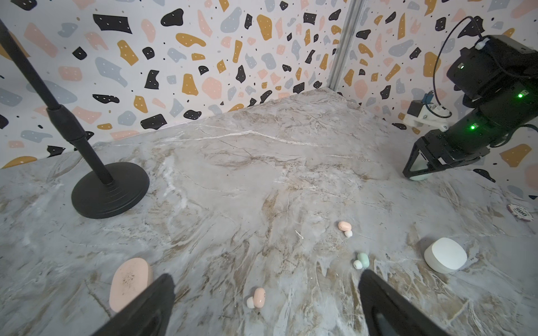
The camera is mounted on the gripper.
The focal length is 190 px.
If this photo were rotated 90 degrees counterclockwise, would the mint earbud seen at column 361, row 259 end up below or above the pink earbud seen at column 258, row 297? above
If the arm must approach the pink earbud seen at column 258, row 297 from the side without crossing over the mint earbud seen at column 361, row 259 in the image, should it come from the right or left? left
